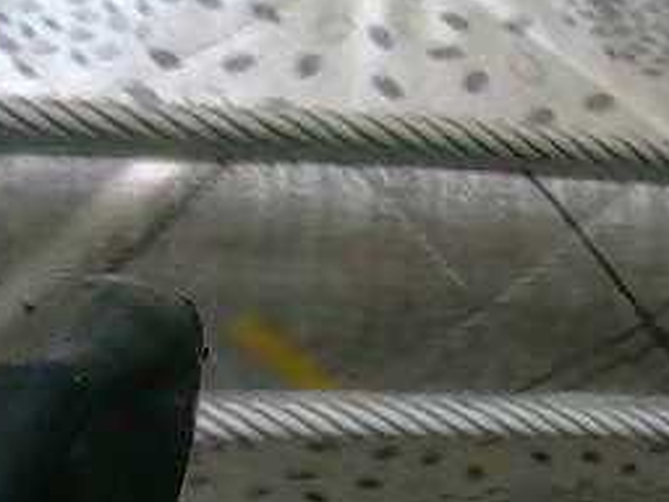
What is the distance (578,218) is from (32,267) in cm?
12.2

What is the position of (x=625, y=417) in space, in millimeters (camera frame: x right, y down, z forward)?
(76, 43, 272)

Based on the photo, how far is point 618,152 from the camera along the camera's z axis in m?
0.250

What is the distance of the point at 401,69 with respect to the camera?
261 millimetres

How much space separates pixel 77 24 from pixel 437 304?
106 mm

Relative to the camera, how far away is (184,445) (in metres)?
0.100

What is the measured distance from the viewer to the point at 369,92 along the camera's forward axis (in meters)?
0.255

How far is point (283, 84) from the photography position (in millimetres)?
253

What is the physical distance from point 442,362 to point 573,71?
0.081 metres

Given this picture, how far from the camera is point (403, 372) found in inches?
10.32

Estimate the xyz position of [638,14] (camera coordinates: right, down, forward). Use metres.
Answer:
(0.083, -0.065, 0.284)

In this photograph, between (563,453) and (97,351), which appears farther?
(563,453)

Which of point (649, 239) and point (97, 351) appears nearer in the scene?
point (97, 351)

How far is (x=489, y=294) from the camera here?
25.2 centimetres

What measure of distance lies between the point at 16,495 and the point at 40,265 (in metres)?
0.178

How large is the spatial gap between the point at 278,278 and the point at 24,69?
0.073 m

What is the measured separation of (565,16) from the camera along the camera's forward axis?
27.9cm

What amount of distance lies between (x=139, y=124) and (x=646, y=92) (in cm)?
12.5

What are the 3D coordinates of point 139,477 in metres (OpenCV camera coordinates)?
(-0.015, 0.018, 0.086)

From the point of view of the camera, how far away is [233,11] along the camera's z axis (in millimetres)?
267
